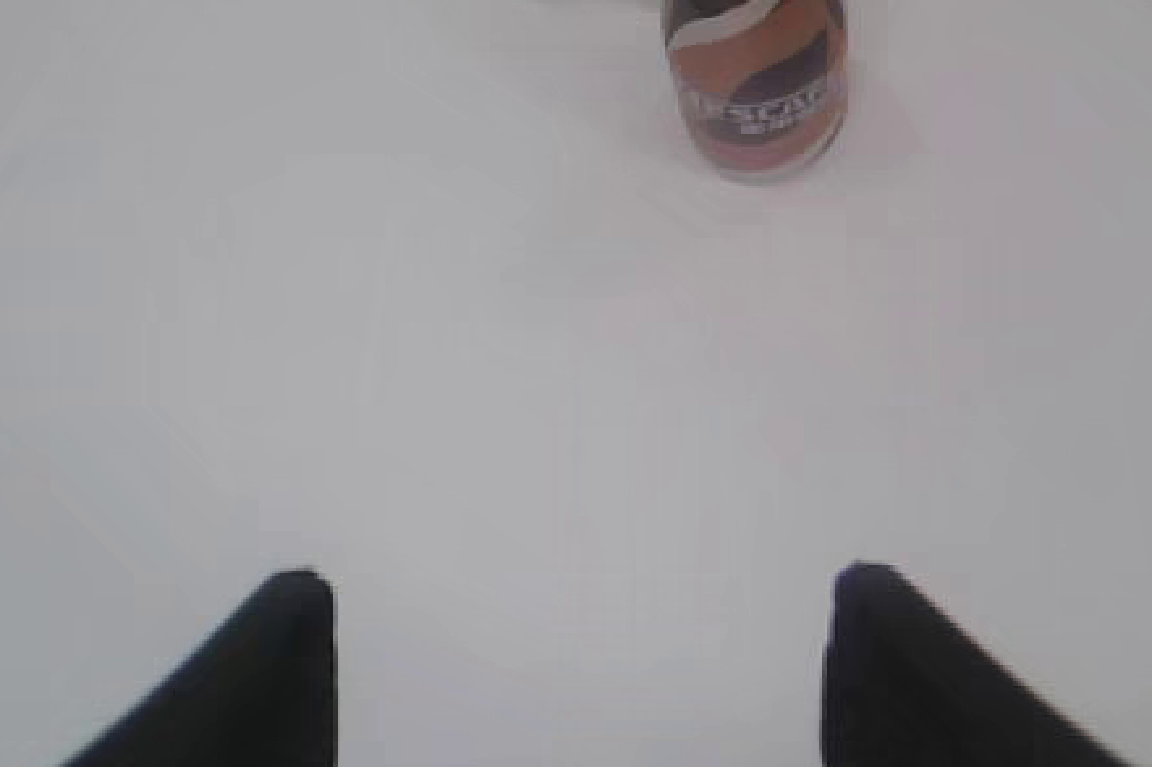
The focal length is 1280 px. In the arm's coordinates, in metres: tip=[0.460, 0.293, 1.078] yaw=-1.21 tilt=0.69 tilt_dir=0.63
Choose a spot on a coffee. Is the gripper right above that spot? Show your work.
Coffee: pixel (755, 27)
Spot straight below the gripper: (770, 695)
Gap right in the image ≈ 0.008 m
Gap up in the image ≈ 0.182 m
Image right, in the arm's axes = (cos(yaw), sin(yaw)) = (cos(-1.21), sin(-1.21)) = (0.353, -0.936)
Image up, in the arm's axes = (-sin(yaw), cos(yaw)) = (0.936, 0.353)
Move = gap right * image right + gap up * image up = 0.008 * (0.353, -0.936) + 0.182 * (0.936, 0.353) = (0.173, 0.057) m
New position = tip + move = (0.460, 0.293) + (0.173, 0.057) = (0.633, 0.350) m
Length of the move = sqrt(0.173^2 + 0.057^2) = 0.182 m
Lined up (within 0.02 m)? 0.182 >= 0.02, so no
